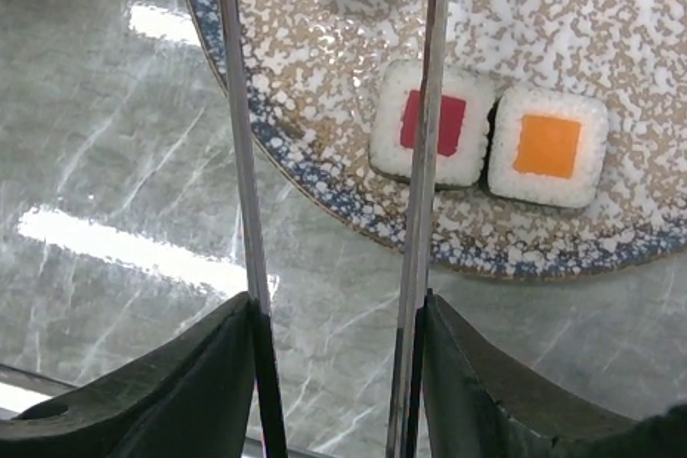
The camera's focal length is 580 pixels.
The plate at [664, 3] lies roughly 18.1 centimeters from the fingertips.
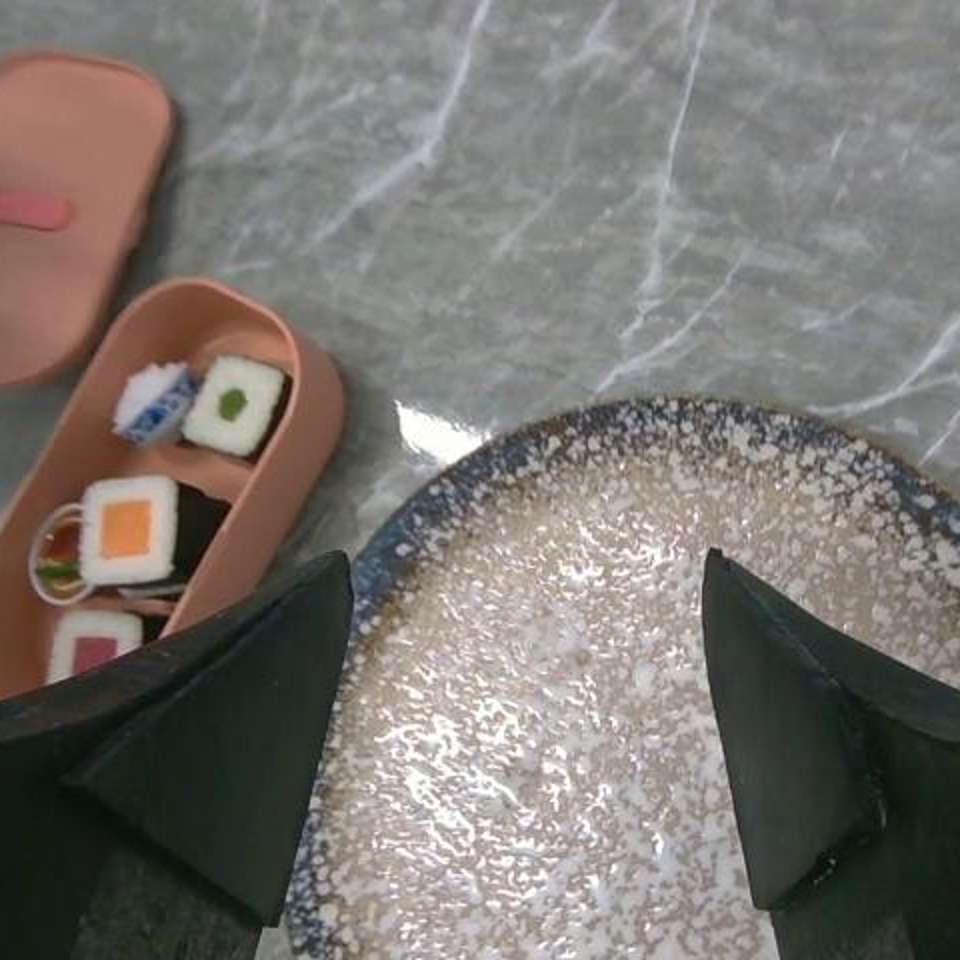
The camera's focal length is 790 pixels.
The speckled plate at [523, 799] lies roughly 15.6 centimeters from the fingertips.
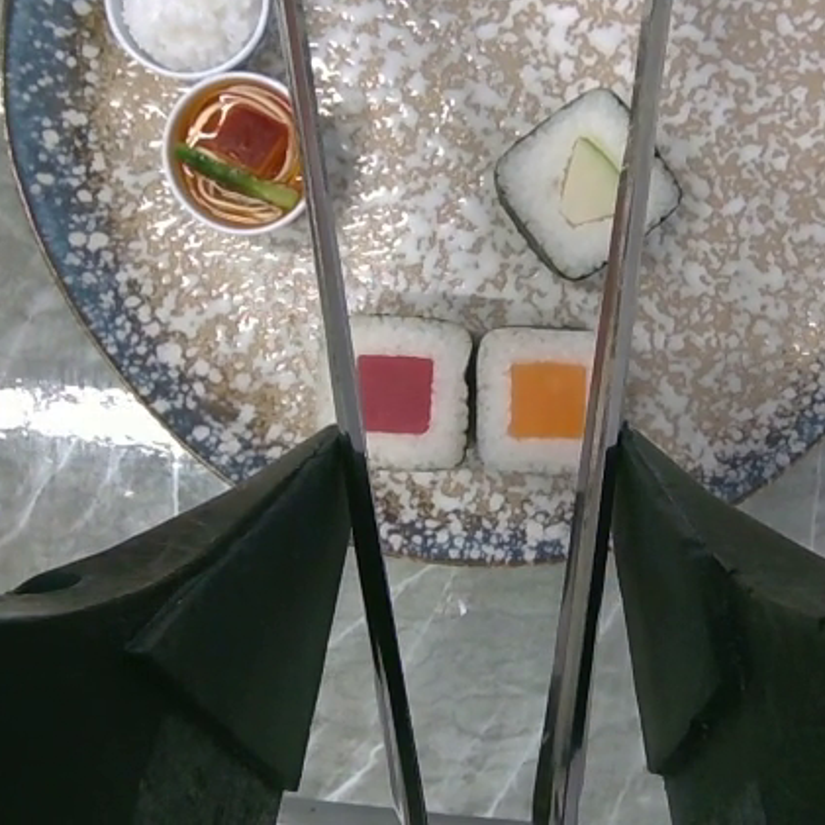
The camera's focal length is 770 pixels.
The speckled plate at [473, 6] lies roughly 13.9 centimeters from the fingertips.
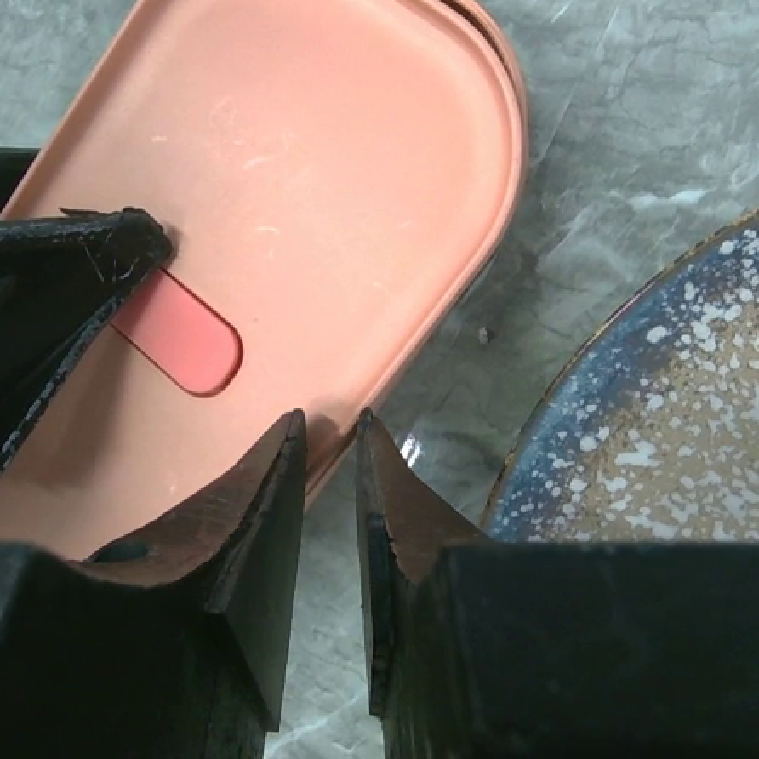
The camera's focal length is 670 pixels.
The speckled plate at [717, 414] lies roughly 10.1 centimeters from the fingertips.
